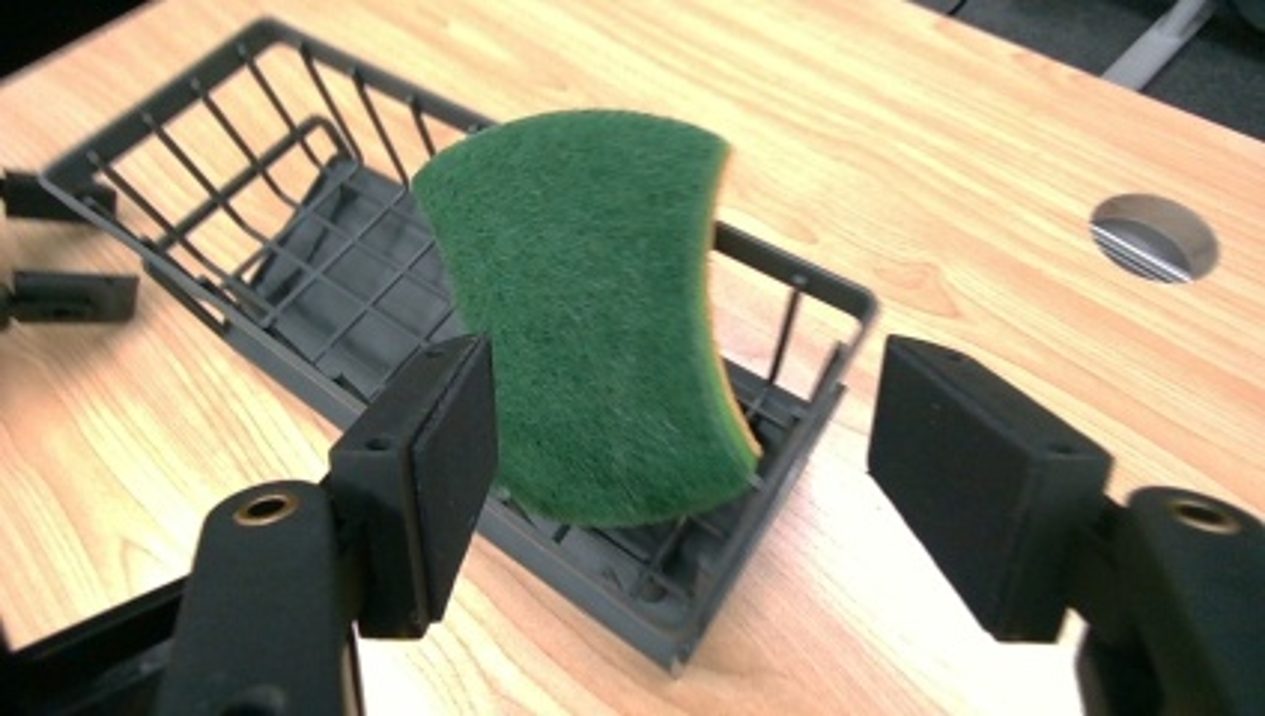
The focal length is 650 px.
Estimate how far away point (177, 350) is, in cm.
28.5
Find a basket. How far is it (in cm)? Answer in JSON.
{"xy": [281, 141], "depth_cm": 25.9}
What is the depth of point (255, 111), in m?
0.36
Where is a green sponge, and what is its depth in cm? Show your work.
Location: (568, 201)
Edge pixels: (564, 115), (608, 524)
Size in pixels = sqrt((608 - 564)**2 + (524 - 115)**2) = 411 px
True size ~ 9.8 cm
Depth = focal length * true size / size in pixels = 650 * 9.8 / 411 = 15.5 cm
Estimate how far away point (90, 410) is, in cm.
27.3
